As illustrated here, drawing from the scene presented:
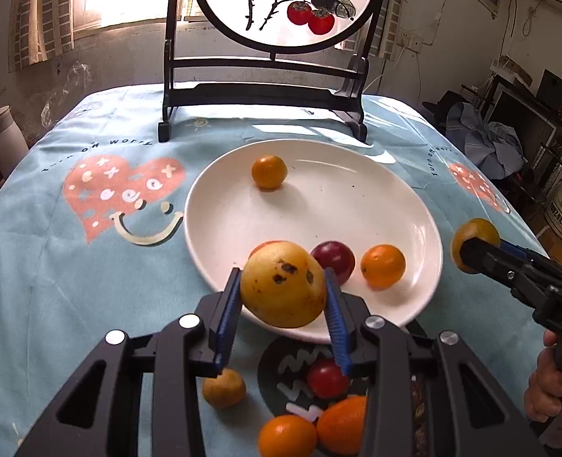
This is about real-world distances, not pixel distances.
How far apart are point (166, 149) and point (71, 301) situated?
230 millimetres

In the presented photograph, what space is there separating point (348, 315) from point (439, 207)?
312 millimetres

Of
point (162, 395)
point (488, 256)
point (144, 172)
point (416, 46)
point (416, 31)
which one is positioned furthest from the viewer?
point (416, 46)

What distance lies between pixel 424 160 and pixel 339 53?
2.645ft

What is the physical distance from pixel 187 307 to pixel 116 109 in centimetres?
42.7

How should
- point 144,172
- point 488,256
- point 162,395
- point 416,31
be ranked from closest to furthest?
point 162,395 → point 488,256 → point 144,172 → point 416,31

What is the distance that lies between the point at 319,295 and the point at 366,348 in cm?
3.4

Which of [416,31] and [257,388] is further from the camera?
[416,31]

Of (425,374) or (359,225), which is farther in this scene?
(359,225)

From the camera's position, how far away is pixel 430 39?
86.1 cm

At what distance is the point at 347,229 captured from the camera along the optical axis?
0.861 feet

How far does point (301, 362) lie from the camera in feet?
0.547

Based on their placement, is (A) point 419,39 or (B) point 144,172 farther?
(A) point 419,39

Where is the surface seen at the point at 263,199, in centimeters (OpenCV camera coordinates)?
(-1.9, -3.2, 27.4)

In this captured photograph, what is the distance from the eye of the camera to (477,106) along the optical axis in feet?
3.305

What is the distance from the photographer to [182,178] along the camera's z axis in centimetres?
27.7

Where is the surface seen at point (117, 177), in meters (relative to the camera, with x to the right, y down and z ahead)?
(-0.192, -0.057, 0.249)

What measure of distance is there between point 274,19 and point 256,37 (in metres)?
0.044

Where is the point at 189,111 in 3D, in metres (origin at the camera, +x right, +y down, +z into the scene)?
(-0.165, -0.206, 0.399)

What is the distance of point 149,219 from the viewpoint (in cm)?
22.8

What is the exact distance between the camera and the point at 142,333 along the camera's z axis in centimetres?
15.6

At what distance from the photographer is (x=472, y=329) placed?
7.60 inches

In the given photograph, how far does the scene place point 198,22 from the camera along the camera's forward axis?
683 mm
